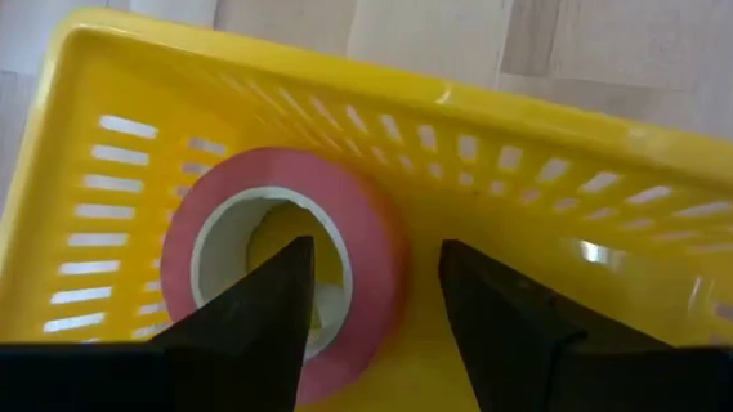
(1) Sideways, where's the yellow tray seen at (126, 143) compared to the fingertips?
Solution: The off-center distance of the yellow tray from the gripper centerline is 5.8 cm left.
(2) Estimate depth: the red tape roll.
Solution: Looking through the camera, the red tape roll is about 10.0 cm away.
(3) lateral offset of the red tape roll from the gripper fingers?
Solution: The horizontal offset in the image from the tool tip to the red tape roll is 2.8 cm left.
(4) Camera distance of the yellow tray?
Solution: The z-distance from the camera to the yellow tray is 9.3 cm.
